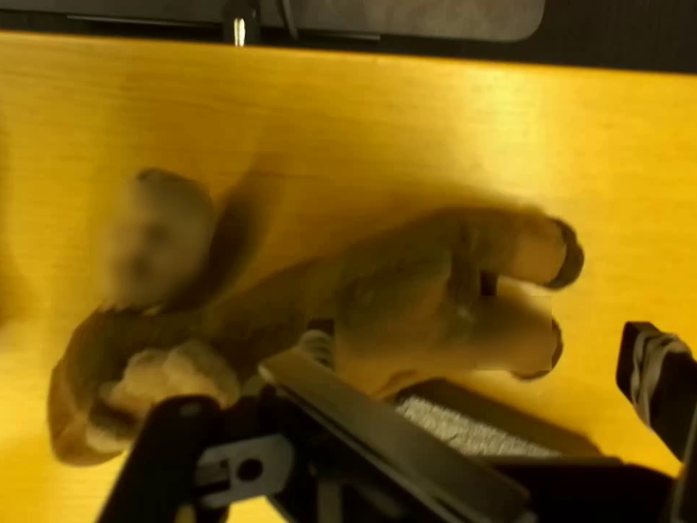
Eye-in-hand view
Query: dist point (137, 91) to point (398, 347)?
a. 28.7 centimeters
b. 57.2 centimeters
c. 14.4 centimeters
Result: c
Query: Is point (127, 282) farther from the camera than point (316, 250)?
a. Yes
b. No
Result: b
Query: How far would I have to move to get from point (127, 282) to point (549, 364) in a straight line?
a. 17.4 centimeters
b. 70.7 centimeters
c. 8.7 centimeters
d. 35.1 centimeters
Result: a
Query: Say whether point (276, 402) is located less than 14 centimeters from the camera that shot this.
a. No
b. Yes
Result: b
Query: How far back from the lens is point (271, 322)?
a. 83.8 centimeters
b. 40.6 centimeters
c. 9.6 centimeters
d. 19.7 centimeters
Result: d
